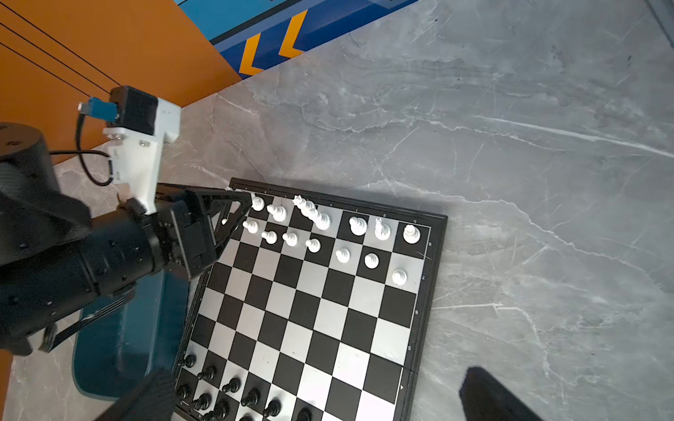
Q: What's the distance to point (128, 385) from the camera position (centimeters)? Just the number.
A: 41.3
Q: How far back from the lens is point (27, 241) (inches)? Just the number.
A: 6.1
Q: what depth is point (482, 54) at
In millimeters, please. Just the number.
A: 400
